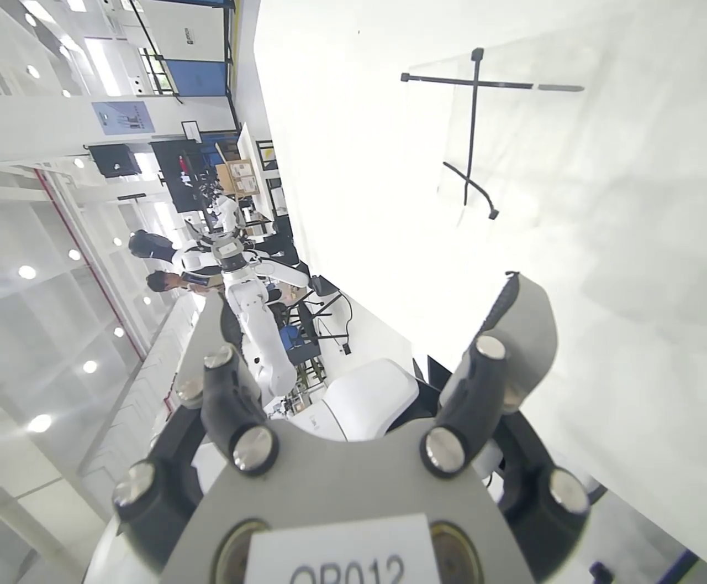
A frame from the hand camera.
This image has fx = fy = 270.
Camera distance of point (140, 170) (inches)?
190 inches
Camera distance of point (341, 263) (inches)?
20 inches
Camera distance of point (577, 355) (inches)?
6 inches
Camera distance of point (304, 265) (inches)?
90 inches
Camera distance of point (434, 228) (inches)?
10 inches
